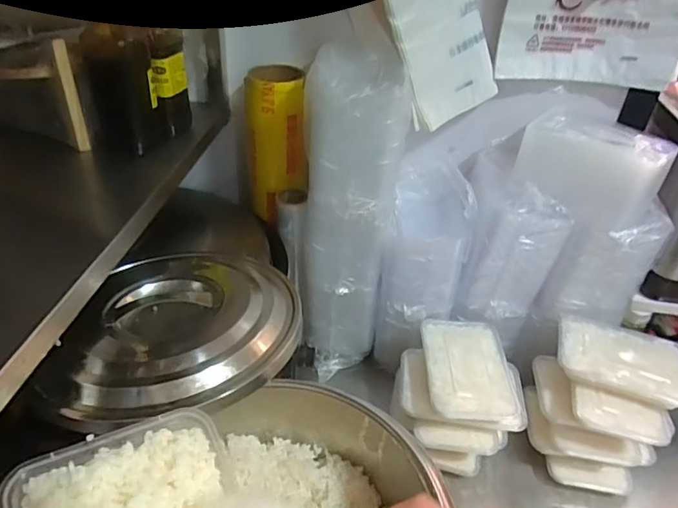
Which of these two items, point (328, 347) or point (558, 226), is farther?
point (328, 347)

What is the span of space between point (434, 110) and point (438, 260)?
21.3 centimetres

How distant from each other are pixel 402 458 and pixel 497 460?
41.8 cm

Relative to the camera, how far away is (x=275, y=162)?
785 millimetres

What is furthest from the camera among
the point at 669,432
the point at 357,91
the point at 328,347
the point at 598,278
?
the point at 328,347

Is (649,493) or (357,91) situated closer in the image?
(357,91)

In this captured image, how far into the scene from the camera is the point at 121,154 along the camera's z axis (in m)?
0.65

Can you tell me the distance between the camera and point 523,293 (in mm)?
768

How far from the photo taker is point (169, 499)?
279mm

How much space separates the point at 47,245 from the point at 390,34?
499mm

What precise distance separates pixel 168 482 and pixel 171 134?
1.721ft

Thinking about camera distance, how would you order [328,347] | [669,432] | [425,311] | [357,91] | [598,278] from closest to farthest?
[357,91]
[669,432]
[598,278]
[425,311]
[328,347]

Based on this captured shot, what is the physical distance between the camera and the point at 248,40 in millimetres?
780

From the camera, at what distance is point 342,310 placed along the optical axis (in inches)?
32.14

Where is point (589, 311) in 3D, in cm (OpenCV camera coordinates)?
(36.5, 8.4, 74.5)

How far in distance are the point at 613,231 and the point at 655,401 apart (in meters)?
0.22

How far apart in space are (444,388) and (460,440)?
3.08 inches

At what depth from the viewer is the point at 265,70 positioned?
2.415 ft

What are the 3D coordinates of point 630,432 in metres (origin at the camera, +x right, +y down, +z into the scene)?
(0.368, 0.225, 0.644)

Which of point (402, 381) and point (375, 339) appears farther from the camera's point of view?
point (375, 339)

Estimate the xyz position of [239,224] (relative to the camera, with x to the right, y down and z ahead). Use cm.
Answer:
(-14.9, -4.4, 76.5)

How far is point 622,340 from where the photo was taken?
714 mm

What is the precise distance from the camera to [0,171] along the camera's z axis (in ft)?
2.16
